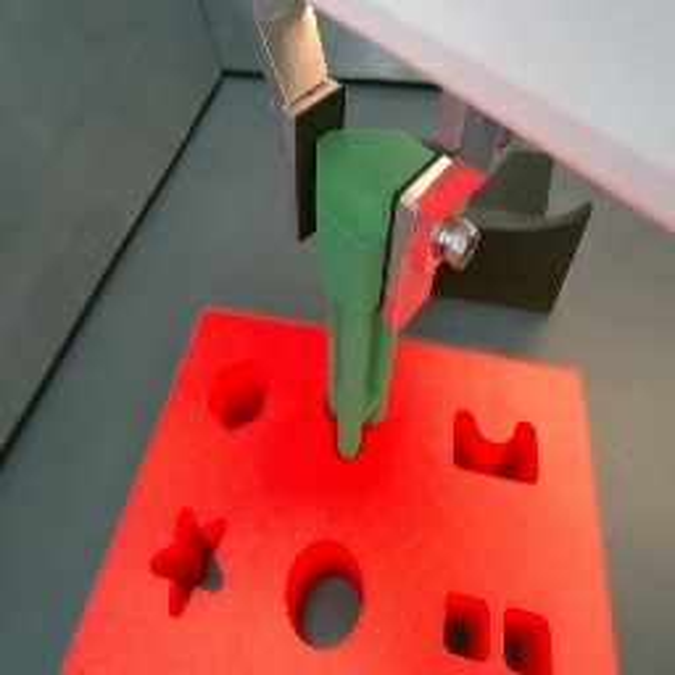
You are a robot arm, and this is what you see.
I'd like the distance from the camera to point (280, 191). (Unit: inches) 15.8 in
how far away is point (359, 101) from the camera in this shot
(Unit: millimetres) 467 mm
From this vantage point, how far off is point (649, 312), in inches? 11.9 in
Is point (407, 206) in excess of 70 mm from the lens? Yes
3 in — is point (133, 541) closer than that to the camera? No
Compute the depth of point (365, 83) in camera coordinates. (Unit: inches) 19.1 in
